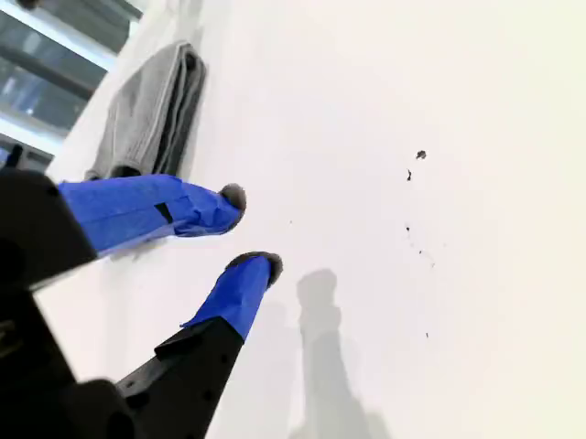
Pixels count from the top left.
Relative to the camera, the point at (250, 87) sits at a depth of 27.1 centimeters.
Relative to the camera, the point at (265, 362) sits at a depth of 16.9 centimeters.
Relative to the camera, the point at (113, 304) sits at a depth of 30.6 centimeters.
Relative to the camera, the point at (71, 90) sits at a depth of 243.2 centimeters.
Relative to the camera, the point at (529, 69) sits at a depth of 12.6 centimeters.
Relative to the camera, the point at (336, 26) sits at a depth of 21.9 centimeters.
